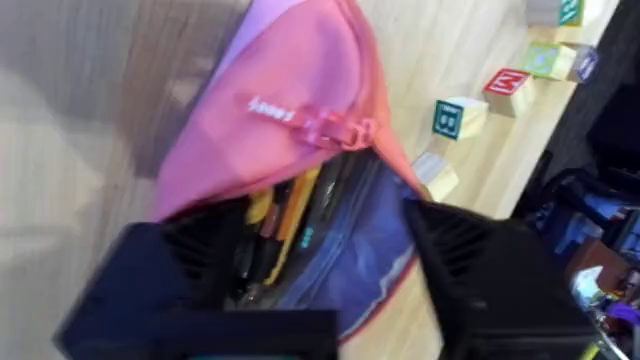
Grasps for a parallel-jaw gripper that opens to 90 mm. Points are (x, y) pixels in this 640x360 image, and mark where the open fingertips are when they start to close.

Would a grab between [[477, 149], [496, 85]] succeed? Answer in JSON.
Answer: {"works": false, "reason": "misses"}

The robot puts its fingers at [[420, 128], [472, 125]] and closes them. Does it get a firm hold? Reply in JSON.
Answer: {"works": true}

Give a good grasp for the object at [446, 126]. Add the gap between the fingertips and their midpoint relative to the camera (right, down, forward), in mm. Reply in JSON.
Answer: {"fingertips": [[434, 142], [467, 85]], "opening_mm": 56, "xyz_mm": [111, -53, 322]}

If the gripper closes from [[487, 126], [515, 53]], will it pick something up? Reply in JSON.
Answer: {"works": true}

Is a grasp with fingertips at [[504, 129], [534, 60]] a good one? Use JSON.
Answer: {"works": false, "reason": "slips"}

